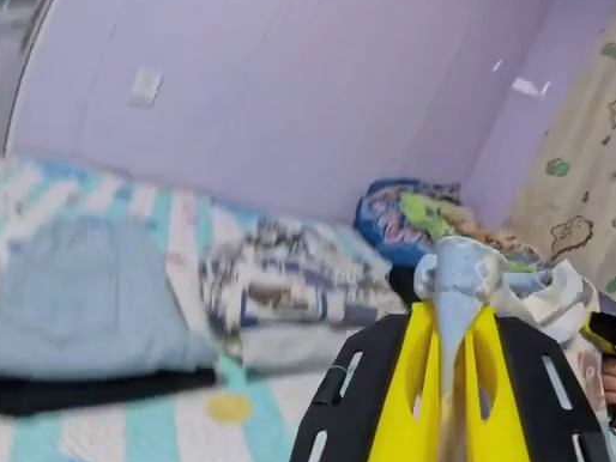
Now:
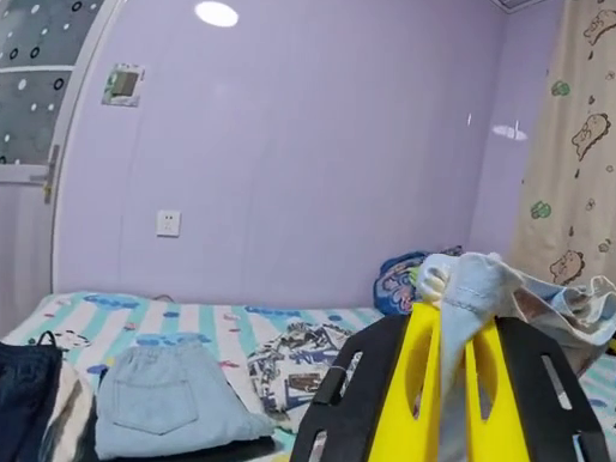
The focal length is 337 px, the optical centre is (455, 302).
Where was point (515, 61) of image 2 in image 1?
[566, 12]
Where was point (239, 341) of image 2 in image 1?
[194, 234]
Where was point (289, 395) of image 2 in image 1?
[246, 311]
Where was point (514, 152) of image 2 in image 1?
[541, 101]
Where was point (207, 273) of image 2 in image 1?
[175, 153]
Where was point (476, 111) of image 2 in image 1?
[508, 55]
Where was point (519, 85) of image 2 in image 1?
[564, 36]
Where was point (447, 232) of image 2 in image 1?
[447, 167]
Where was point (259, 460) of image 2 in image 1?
[192, 398]
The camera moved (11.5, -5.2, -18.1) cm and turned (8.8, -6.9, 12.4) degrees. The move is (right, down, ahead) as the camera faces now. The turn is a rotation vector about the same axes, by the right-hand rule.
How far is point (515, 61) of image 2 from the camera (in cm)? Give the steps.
In image 1: (566, 12)
Lens distortion: too large to triangulate
Estimated depth ≈ 215.6 cm
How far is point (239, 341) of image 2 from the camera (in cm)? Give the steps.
In image 1: (194, 234)
Lens distortion: too large to triangulate
Estimated depth ≈ 112.1 cm
